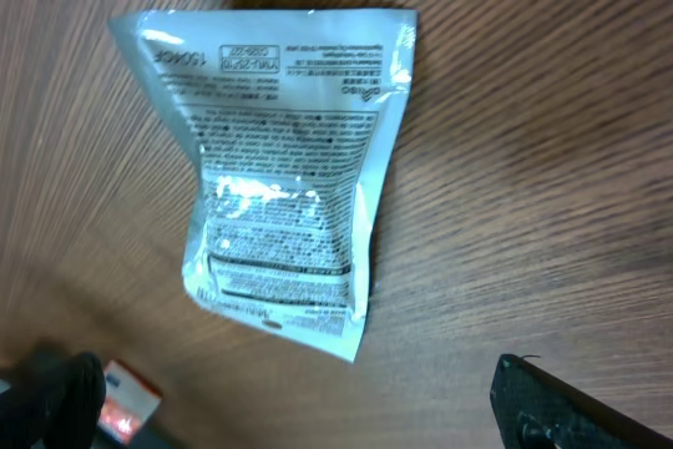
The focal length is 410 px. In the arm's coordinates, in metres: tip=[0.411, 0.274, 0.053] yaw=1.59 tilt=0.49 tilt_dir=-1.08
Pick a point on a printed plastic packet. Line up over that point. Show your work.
Printed plastic packet: at (274, 85)
Spot straight below the gripper: (366, 243)
Gap right in the picture ≈ -0.029 m
Gap up in the picture ≈ 0.050 m
Picture right, in the arm's axes = (cos(yaw), sin(yaw)) = (cos(1.59), sin(1.59)) = (-0.019, 1.000)
Picture up, in the arm's axes = (-sin(yaw), cos(yaw)) = (-1.000, -0.019)
Move = gap right × picture right + gap up × picture up = -0.029 × (-0.019, 1.000) + 0.050 × (-1.000, -0.019) = (-0.049, -0.030) m
New position = tip + move = (0.411, 0.274) + (-0.049, -0.030) = (0.362, 0.244) m
Length of the move = √((-0.049)² + (-0.030)²) = 0.057 m
Lined up before moving (within 0.02 m)? 0.057 ≥ 0.02, so no
